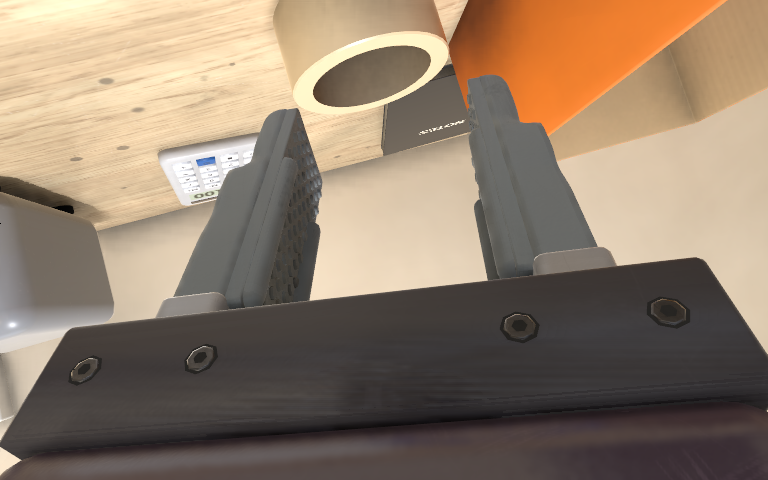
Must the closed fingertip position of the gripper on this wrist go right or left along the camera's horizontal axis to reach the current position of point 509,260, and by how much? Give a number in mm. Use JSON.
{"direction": "right", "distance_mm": 20}

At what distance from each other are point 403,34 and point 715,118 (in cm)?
70.3

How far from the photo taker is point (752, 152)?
2.446ft

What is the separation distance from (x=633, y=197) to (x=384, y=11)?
59.5 cm

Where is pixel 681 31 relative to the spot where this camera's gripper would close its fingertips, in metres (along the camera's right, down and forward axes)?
(0.104, -0.041, 0.023)

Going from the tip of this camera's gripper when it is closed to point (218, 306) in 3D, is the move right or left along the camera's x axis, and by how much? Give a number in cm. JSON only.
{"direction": "left", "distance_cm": 3.1}

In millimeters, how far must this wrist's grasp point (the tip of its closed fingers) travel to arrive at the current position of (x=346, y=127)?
384

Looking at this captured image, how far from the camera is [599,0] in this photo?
8.21 inches

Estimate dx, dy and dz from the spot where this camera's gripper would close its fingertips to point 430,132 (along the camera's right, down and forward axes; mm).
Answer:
(55, -98, 441)

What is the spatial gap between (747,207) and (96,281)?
879mm

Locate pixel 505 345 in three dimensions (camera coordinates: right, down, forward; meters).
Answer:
(0.015, 0.013, 0.060)

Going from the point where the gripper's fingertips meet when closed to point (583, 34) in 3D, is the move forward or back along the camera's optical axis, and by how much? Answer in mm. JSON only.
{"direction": "forward", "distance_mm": 75}

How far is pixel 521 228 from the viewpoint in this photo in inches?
3.51

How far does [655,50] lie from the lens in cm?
18.6

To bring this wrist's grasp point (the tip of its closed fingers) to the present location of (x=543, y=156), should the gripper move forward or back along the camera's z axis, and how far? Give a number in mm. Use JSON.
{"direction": "back", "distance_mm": 47}

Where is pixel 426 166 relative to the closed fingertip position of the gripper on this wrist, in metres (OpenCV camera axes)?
(0.059, -0.072, 0.543)

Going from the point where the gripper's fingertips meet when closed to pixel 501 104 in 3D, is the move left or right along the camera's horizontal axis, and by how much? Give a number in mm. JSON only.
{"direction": "right", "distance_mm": 28}

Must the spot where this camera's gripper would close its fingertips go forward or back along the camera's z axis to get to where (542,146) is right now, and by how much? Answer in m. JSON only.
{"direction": "back", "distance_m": 0.045}

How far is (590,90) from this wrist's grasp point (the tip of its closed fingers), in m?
0.132

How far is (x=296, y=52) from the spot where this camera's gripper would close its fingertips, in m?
0.150
